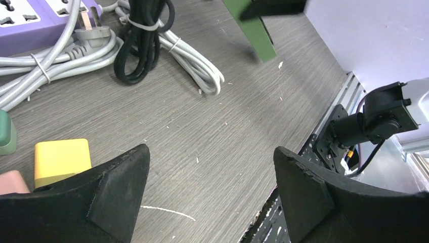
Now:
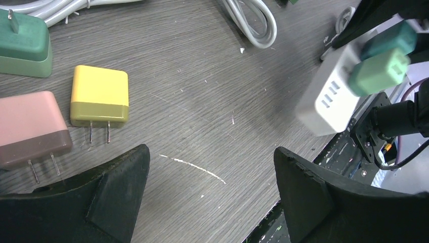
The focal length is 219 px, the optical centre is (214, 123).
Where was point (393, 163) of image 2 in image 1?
[356, 168]
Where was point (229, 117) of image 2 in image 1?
[194, 156]
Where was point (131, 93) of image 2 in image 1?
[96, 152]
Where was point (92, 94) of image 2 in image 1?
[57, 165]
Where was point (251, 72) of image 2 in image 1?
[211, 110]
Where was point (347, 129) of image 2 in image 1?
[309, 145]
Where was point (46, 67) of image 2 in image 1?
[10, 147]
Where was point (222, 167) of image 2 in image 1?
[190, 205]
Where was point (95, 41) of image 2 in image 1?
[58, 110]
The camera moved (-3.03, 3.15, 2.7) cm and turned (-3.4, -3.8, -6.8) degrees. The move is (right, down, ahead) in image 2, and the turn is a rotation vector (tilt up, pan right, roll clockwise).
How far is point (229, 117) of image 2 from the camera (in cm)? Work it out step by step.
Same point in image 1: (194, 156)
Lens distortion: small
With the camera's turn undone = (194, 156) rotated by (3.4, 3.8, 6.8) degrees = (206, 141)
Disparity in y = 141 - 117 = 24 px
Pixels from centre = 141 - 123 = 18 px
Depth = (focal length * move down - pixels from centre * move ahead) / disparity = (219 * 3.15 - 18 * 2.7) / 24 = (689.85 - 48.6) / 24 = 641.25 / 24 = 26.7 cm
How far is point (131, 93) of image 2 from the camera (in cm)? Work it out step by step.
Same point in image 1: (96, 152)
Lens distortion: small
With the camera's turn undone = (96, 152) rotated by (3.4, 3.8, 6.8) degrees = (113, 125)
Disparity in y = 125 - 93 = 32 px
Pixels from centre = 125 - 123 = 2 px
Depth = (focal length * move down - pixels from centre * move ahead) / disparity = (219 * 3.15 - 2 * 2.7) / 32 = (689.85 - 5.4) / 32 = 684.45 / 32 = 21.4 cm
